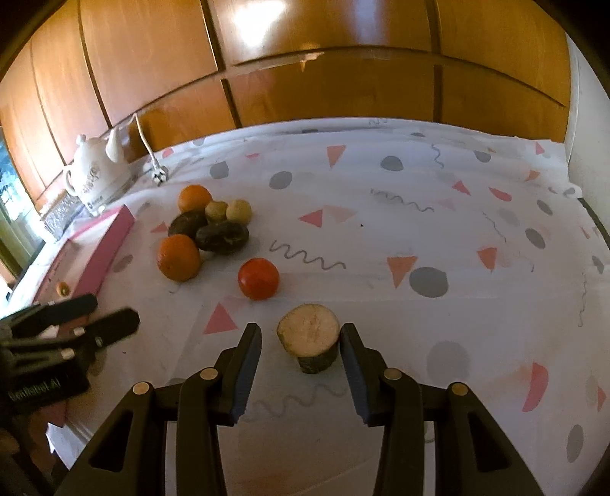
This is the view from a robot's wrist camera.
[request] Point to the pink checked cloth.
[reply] Not found.
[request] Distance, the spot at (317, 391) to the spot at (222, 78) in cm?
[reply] 49.7cm.
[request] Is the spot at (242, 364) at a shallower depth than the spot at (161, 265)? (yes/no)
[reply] Yes.
